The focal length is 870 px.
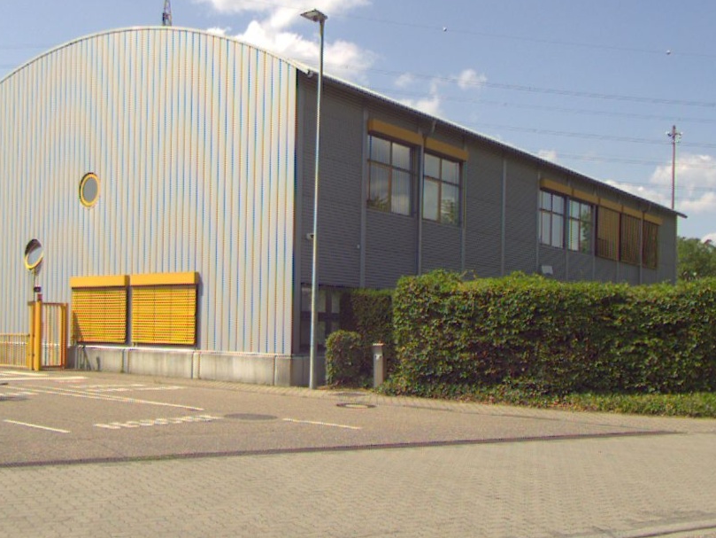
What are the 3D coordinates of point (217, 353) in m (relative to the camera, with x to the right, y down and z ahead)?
(-3.55, 2.03, 21.59)

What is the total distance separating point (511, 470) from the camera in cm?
934

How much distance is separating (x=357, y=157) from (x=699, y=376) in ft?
32.4

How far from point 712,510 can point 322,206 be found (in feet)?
48.4

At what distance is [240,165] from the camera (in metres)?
21.5

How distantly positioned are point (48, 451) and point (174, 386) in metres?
8.85

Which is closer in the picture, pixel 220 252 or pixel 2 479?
pixel 2 479

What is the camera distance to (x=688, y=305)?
1729 cm

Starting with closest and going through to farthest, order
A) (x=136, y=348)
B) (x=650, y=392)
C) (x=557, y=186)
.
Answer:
(x=650, y=392)
(x=136, y=348)
(x=557, y=186)

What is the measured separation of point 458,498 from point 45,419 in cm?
649

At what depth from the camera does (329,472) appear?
28.4 ft

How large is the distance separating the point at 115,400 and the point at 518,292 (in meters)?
8.07

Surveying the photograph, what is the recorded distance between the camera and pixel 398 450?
10.2 metres

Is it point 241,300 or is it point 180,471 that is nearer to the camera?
point 180,471

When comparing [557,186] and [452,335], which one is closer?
[452,335]

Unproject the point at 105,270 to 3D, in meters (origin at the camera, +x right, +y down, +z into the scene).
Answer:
(-7.16, 0.03, 24.07)

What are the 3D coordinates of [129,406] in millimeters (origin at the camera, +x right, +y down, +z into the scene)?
(-3761, 2163, 13941)

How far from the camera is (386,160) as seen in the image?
24.6m

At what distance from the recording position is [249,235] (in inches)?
839

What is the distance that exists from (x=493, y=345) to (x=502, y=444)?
707cm

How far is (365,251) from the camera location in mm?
23448

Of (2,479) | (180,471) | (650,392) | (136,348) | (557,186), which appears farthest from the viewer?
(557,186)

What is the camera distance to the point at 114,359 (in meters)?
23.7
